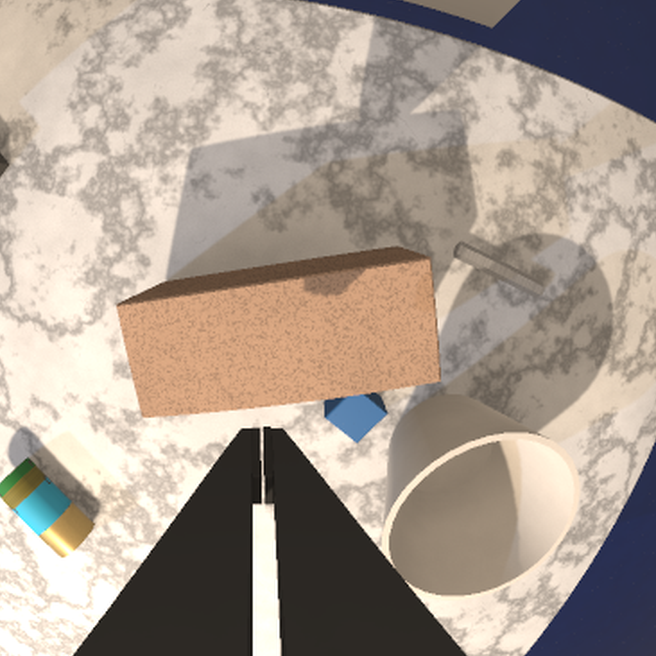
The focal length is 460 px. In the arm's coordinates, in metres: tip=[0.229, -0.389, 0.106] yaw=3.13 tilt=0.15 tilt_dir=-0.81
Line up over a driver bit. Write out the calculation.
Driver bit: at (499, 269)
Spot straight below the gripper: (272, 392)
Offset right in the picture ≈ 0.110 m
Offset up in the picture ≈ 0.039 m
Picture right, in the arm's axes = (cos(yaw), sin(yaw)) = (cos(3.13), sin(3.13)) = (-1.000, 0.012)
Picture up, in the arm's axes = (-sin(yaw), cos(yaw)) = (-0.012, -1.000)
Move = offset right × picture right + offset up × picture up = 0.110 × (-1.000, 0.012) + 0.039 × (-0.012, -1.000) = (-0.110, -0.038) m
Target = tip + move = (0.229, -0.389) + (-0.110, -0.038) = (0.119, -0.427) m
Length of the move = √((-0.110)² + (-0.038)²) = 0.116 m
Lined up before moving (within 0.02 m)? 0.116 ≥ 0.02, so no
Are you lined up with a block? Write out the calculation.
Block: at (355, 413)
Spot straight below the gripper: (272, 392)
Offset right in the picture ≈ 0.036 m
Offset up in the picture ≈ -0.028 m
Picture right, in the arm's axes = (cos(yaw), sin(yaw)) = (cos(3.13), sin(3.13)) = (-1.000, 0.012)
Picture up, in the arm's axes = (-sin(yaw), cos(yaw)) = (-0.012, -1.000)
Move = offset right × picture right + offset up × picture up = 0.036 × (-1.000, 0.012) + (-0.028) × (-0.012, -1.000) = (-0.036, 0.028) m
Target = tip + move = (0.229, -0.389) + (-0.036, 0.028) = (0.193, -0.361) m
Length of the move = √((-0.036)² + 0.028²) = 0.046 m
Lined up (within 0.02 m)? 0.046 ≥ 0.02, so no
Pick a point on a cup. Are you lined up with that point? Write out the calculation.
Cup: at (472, 499)
Spot straight below the gripper: (272, 392)
Offset right in the picture ≈ 0.107 m
Offset up in the picture ≈ -0.087 m
Picture right, in the arm's axes = (cos(yaw), sin(yaw)) = (cos(3.13), sin(3.13)) = (-1.000, 0.012)
Picture up, in the arm's axes = (-sin(yaw), cos(yaw)) = (-0.012, -1.000)
Move = offset right × picture right + offset up × picture up = 0.107 × (-1.000, 0.012) + (-0.087) × (-0.012, -1.000) = (-0.106, 0.088) m
Target = tip + move = (0.229, -0.389) + (-0.106, 0.088) = (0.123, -0.301) m
Length of the move = √((-0.106)² + 0.088²) = 0.138 m
Lined up (within 0.02 m)? 0.138 ≥ 0.02, so no
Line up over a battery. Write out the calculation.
Battery: at (45, 508)
Spot straight below the gripper: (272, 392)
Offset right in the picture ≈ -0.140 m
Offset up in the picture ≈ -0.102 m
Picture right, in the arm's axes = (cos(yaw), sin(yaw)) = (cos(3.13), sin(3.13)) = (-1.000, 0.012)
Picture up, in the arm's axes = (-sin(yaw), cos(yaw)) = (-0.012, -1.000)
Move = offset right × picture right + offset up × picture up = -0.140 × (-1.000, 0.012) + (-0.102) × (-0.012, -1.000) = (0.141, 0.100) m
Target = tip + move = (0.229, -0.389) + (0.141, 0.100) = (0.370, -0.289) m
Length of the move = √(0.141² + 0.100²) = 0.173 m
Lined up before moving (within 0.02 m)? 0.173 ≥ 0.02, so no
